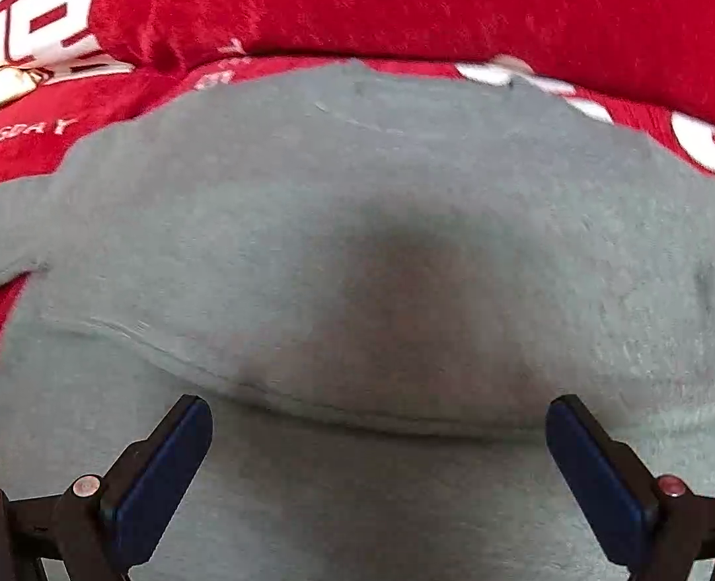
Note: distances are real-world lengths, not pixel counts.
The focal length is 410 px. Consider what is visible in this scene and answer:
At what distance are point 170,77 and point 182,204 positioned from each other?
26.4 cm

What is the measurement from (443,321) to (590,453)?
0.083 meters

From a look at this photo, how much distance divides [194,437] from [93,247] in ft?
0.500

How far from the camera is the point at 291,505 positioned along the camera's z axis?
128 mm

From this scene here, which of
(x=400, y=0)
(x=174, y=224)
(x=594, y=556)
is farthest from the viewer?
(x=400, y=0)

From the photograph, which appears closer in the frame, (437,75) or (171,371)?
(171,371)

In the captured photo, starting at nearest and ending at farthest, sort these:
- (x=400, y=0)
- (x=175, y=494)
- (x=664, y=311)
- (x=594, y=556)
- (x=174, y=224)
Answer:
1. (x=175, y=494)
2. (x=594, y=556)
3. (x=664, y=311)
4. (x=174, y=224)
5. (x=400, y=0)

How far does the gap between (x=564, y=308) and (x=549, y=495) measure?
7.5 centimetres

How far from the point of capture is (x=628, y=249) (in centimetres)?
16.4

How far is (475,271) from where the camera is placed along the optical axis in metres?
0.165

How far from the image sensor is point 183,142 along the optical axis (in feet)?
0.775

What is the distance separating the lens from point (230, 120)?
0.792 ft

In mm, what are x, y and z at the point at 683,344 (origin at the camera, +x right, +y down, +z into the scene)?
(143, 25, 136)

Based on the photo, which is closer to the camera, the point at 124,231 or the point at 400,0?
the point at 124,231

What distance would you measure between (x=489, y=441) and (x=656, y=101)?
11.55 inches

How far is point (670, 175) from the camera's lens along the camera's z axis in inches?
7.41

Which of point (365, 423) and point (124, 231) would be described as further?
point (124, 231)

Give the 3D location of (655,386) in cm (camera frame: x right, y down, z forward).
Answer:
(12.0, 4.0, 13.0)

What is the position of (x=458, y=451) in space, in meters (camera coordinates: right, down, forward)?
(0.035, 0.056, 0.132)

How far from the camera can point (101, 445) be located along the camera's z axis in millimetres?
140

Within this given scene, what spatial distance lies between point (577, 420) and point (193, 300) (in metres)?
0.153

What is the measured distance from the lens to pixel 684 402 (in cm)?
12.4

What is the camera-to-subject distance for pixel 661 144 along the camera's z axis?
21.3 centimetres
